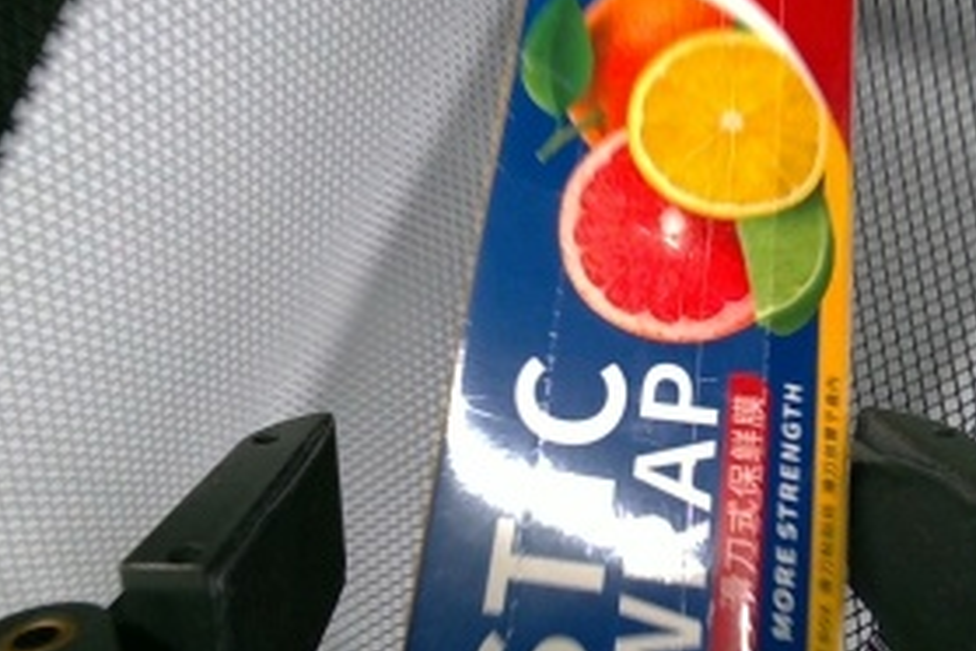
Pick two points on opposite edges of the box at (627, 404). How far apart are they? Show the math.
Actual span ≈ 4.9 cm
Edge pixels: (452, 400), (843, 409)
Apparent span = √((843 - 452)² + (409 - 400)²) = 391 px
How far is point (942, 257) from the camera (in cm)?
18.1
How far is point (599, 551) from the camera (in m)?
0.091
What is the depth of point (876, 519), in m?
0.088
